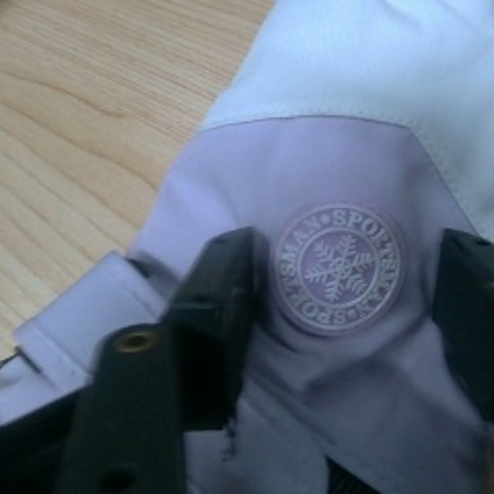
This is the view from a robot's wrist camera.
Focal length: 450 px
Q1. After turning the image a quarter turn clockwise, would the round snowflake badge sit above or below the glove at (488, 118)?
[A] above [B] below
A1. A

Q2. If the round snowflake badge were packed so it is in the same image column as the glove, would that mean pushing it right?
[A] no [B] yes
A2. B

